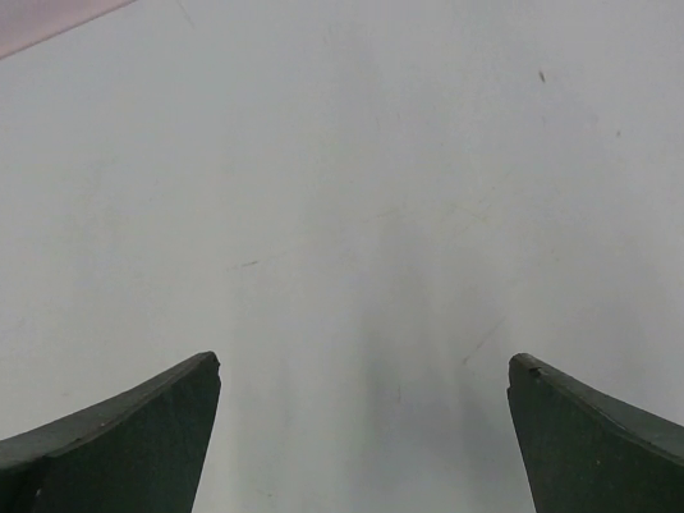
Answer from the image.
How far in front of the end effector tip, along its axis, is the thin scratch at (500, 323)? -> I'd say 3.0 inches.
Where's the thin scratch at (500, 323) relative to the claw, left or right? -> Confirmed: right.
